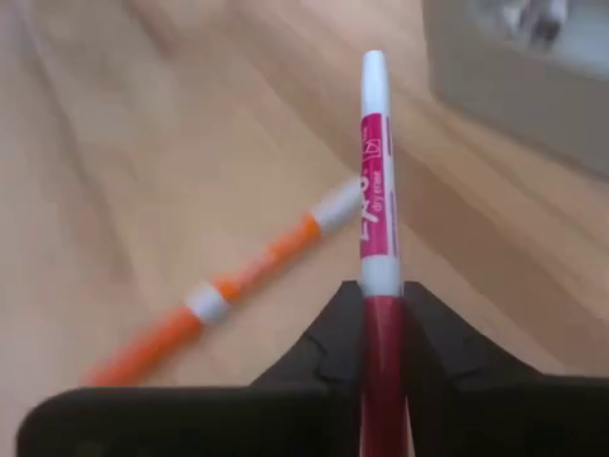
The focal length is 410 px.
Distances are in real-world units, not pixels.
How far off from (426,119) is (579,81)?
73mm

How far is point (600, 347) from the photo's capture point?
13.1 cm

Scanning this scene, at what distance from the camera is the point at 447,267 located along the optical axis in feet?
0.52

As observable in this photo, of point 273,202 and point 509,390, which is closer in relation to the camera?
point 509,390

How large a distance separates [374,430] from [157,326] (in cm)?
12.1

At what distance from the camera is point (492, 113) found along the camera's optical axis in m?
0.18

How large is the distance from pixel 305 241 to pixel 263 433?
138 millimetres

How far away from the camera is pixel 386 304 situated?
9.3 centimetres

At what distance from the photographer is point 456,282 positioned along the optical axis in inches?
6.08

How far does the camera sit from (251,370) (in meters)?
0.16

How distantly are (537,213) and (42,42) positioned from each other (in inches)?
14.03

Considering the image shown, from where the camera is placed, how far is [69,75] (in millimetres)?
290

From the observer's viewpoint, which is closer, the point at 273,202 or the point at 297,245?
the point at 297,245

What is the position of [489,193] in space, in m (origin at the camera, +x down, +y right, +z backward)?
(-0.015, 0.079, -0.170)

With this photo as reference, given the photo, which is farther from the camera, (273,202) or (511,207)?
(273,202)

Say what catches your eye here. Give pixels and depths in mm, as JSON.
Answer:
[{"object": "slim red-and-white plastic marker", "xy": [373, 179], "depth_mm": 113}]

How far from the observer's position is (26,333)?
0.622 ft

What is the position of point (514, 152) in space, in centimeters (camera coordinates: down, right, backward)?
(-3.4, 9.4, -17.8)
